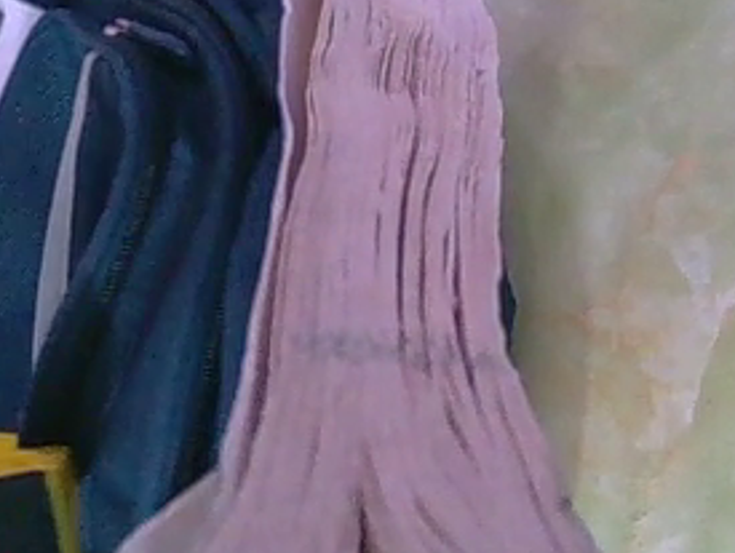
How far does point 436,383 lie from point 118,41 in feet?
0.921

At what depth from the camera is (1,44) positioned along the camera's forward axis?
0.419 meters

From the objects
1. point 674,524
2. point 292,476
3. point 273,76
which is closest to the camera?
point 292,476

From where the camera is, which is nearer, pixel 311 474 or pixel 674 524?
pixel 311 474

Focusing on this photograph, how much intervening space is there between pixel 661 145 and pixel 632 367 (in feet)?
0.212

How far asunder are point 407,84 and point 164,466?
0.237 meters

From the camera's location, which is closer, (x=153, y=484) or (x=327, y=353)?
(x=327, y=353)

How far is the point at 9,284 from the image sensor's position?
376 mm

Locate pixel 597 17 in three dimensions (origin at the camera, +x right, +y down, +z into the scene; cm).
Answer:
(7.1, -8.0, 32.1)

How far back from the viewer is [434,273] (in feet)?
0.235

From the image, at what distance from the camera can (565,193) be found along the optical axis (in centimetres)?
31.8

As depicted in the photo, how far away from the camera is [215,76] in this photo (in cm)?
31.6

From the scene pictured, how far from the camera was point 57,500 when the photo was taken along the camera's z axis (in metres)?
0.282

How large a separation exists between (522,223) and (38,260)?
0.170 meters

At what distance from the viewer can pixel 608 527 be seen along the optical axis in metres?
0.293

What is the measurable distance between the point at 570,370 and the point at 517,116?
83mm

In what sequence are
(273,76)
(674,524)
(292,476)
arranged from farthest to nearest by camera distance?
1. (273,76)
2. (674,524)
3. (292,476)

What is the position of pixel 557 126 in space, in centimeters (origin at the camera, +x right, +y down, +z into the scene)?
(5.9, -4.7, 32.3)

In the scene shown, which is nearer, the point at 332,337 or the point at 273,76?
the point at 332,337

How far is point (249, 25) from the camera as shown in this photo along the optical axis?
1.084 ft

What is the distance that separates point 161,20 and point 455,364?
0.956ft

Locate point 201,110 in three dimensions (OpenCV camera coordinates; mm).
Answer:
(-51, -51, 317)

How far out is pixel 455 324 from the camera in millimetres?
69
